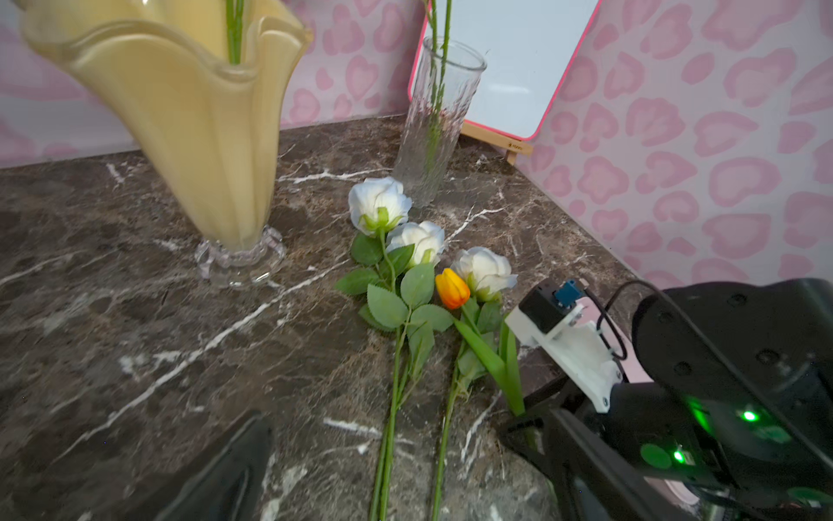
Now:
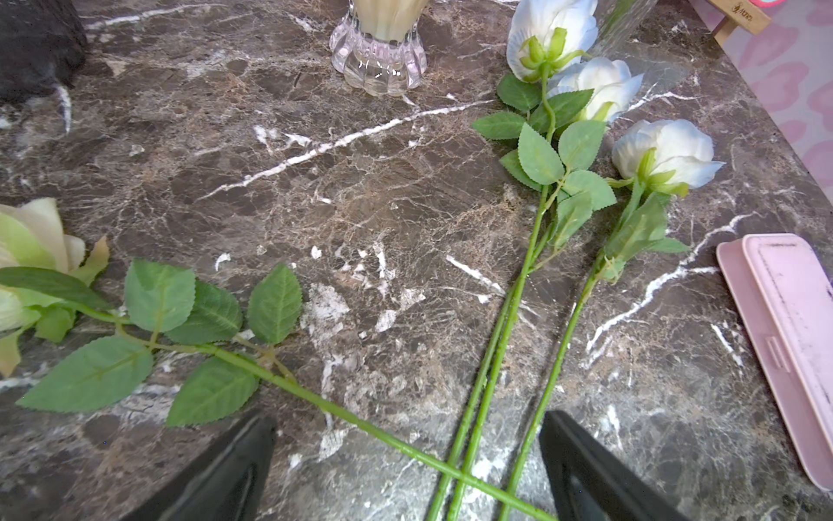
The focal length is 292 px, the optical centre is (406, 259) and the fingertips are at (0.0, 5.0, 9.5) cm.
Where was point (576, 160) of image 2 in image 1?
[418, 297]
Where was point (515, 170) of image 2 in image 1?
[371, 320]
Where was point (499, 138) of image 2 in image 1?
[356, 293]
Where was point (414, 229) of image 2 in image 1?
[289, 404]
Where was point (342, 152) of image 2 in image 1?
[213, 353]
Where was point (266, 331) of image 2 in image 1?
out of view
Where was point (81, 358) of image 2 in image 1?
out of view
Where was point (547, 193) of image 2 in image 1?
[400, 331]
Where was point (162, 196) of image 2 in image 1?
[9, 475]
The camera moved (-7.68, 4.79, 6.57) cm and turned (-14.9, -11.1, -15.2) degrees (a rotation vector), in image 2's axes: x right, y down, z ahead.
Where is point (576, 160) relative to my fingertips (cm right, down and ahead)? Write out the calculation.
Match in image 1: (418, 297)
Lens distortion: small
Corrected for the turn = (418, 297) rotated by (14.9, 11.1, 15.2) degrees = (475, 231)
Disparity in x = 475 - 576 = -101 px
Pixels from centre = 475 - 406 = 69 px
Depth = (focal length * move right - pixels from centre * move ahead) / disparity = (292 * (-7.68) - 69 * 6.57) / (-101) = (-2242.56 - 453.33) / (-101) = -2695.89 / (-101) = 26.7 cm
Right of the camera ~ 15.6 cm
Down from the camera ~ -8.5 cm
Offset = (right, down, depth) - fingertips = (15.6, -8.5, 26.7) - (0.0, 5.0, 9.5) = (15.6, -13.5, 17.2) cm
Is that point where the fingertips would close? no
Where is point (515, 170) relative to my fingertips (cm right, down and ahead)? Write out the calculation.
Match in image 1: (371, 320)
Lens distortion: small
Corrected for the turn = (371, 320) rotated by (14.9, 11.1, 15.2) degrees = (423, 240)
Disparity in x = 423 - 515 = -92 px
Pixels from centre = 423 - 406 = 17 px
Depth = (focal length * move right - pixels from centre * move ahead) / disparity = (292 * (-7.68) - 17 * 6.57) / (-92) = (-2242.56 - 111.69) / (-92) = -2354.25 / (-92) = 25.6 cm
Right of the camera ~ 9.5 cm
Down from the camera ~ -7.3 cm
Offset = (right, down, depth) - fingertips = (9.5, -7.3, 25.6) - (0.0, 5.0, 9.5) = (9.5, -12.3, 16.1) cm
Is that point where the fingertips would close? no
